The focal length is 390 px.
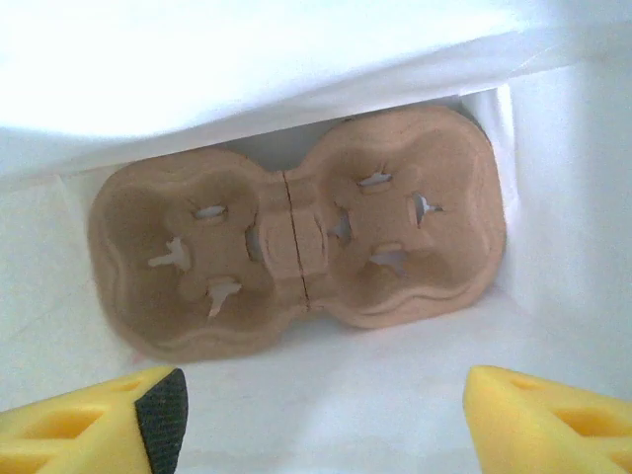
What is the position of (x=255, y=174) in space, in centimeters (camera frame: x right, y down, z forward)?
(-3.1, -3.3, 19.2)

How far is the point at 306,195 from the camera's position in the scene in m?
0.19

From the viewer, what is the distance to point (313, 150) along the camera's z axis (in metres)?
0.19

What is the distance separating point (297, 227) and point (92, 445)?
14.4cm

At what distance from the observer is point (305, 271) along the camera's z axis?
201 millimetres

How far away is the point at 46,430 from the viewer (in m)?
0.07

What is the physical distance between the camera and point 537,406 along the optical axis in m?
0.07

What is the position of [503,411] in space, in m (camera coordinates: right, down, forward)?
(0.036, 0.033, 0.074)

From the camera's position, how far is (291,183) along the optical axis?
0.632ft

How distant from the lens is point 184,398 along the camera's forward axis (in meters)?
0.09

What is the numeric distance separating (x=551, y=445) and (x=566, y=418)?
0.01m

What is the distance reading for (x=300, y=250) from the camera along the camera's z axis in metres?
0.20
